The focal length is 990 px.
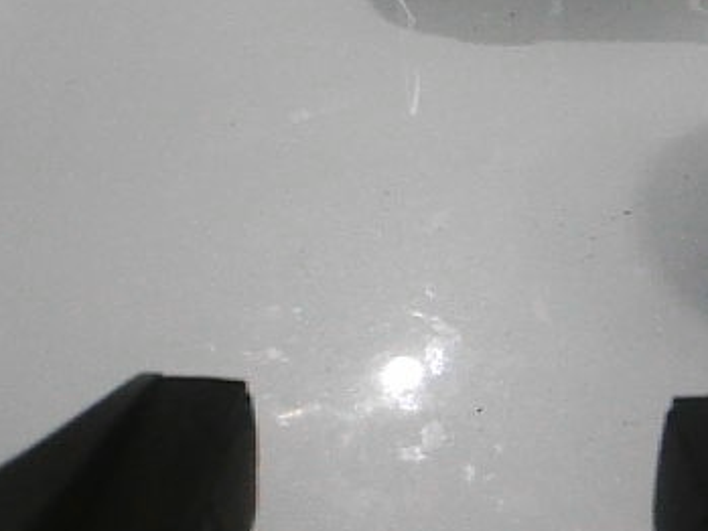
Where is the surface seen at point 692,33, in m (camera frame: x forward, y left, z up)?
(0.508, -0.179, 0.123)

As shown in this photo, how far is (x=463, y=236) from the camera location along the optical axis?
0.43 meters

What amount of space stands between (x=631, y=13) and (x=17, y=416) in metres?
0.36

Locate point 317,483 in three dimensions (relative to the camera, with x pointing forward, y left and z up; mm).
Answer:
(370, 13, -79)

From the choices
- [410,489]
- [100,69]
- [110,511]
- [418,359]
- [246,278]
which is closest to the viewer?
[110,511]

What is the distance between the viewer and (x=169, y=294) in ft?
1.41

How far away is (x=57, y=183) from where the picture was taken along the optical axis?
47.3 centimetres

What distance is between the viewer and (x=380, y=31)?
525 millimetres

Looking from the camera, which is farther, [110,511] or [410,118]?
[410,118]

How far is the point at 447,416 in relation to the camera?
38.2 cm

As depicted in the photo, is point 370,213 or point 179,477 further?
point 370,213

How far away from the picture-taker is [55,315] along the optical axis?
0.43m

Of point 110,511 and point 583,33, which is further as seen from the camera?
point 583,33

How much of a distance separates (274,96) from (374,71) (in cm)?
5.2

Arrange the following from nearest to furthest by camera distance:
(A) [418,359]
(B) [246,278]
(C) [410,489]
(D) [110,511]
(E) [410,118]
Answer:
(D) [110,511], (C) [410,489], (A) [418,359], (B) [246,278], (E) [410,118]

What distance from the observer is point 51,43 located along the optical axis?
0.54m

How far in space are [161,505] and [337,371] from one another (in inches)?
11.98

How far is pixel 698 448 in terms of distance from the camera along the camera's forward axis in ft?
0.33

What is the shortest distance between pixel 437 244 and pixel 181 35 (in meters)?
0.20

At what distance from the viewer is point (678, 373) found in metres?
0.38

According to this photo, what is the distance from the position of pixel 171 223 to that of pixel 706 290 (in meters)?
0.23

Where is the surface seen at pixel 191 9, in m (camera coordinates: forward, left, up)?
(0.547, 0.087, 0.139)

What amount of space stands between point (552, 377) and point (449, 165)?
12.3 centimetres
